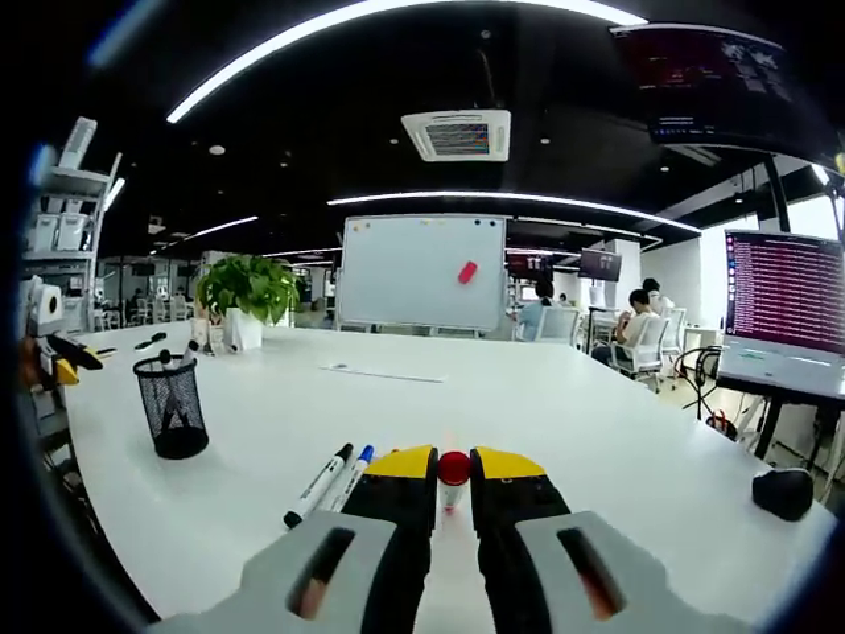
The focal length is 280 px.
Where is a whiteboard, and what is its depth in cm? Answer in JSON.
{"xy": [403, 264], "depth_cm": 144.5}
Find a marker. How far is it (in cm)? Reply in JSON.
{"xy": [309, 498], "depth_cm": 16.8}
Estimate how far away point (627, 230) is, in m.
5.00
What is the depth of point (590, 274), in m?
3.08
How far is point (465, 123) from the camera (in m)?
2.00
